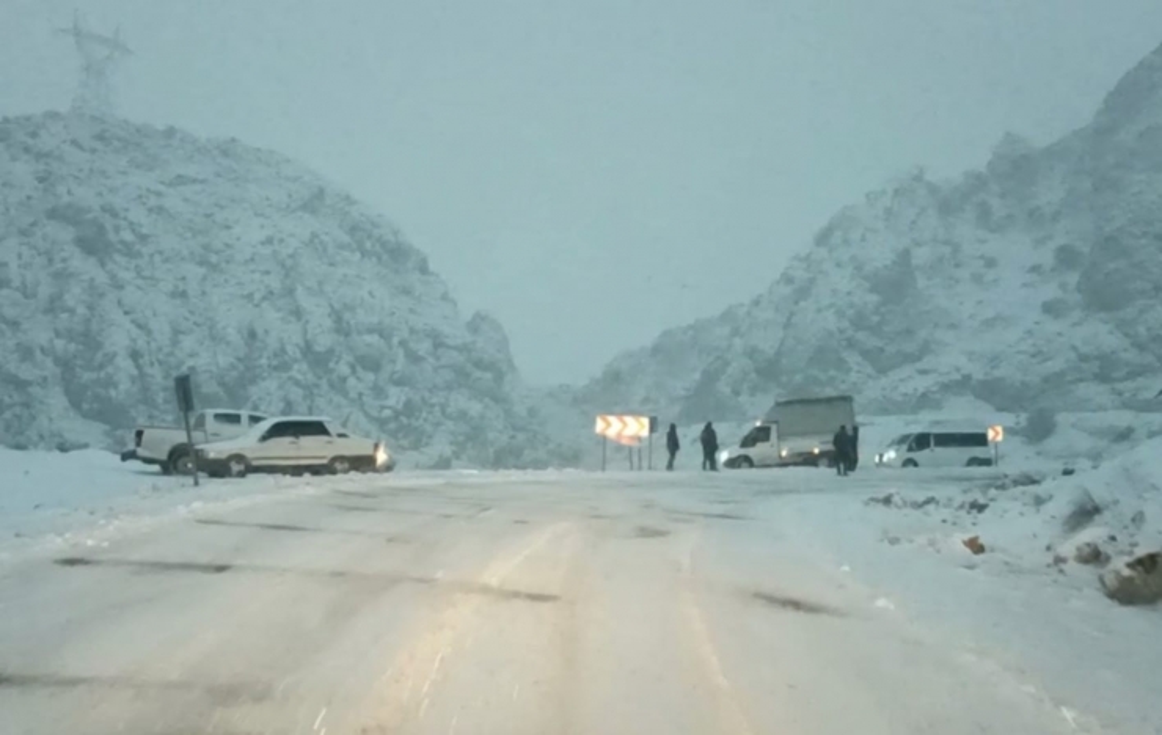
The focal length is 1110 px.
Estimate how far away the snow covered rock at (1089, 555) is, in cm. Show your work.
Endpoints: (1074, 554), (1109, 555)
Real size ≈ 35.7 cm
Size in pixels = √((1109 − 1074)² + (555 − 554)²) = 35 px
Depth = focal length × real size / size in pixels = 1110 × 35.7 / 35 = 1132.2 cm
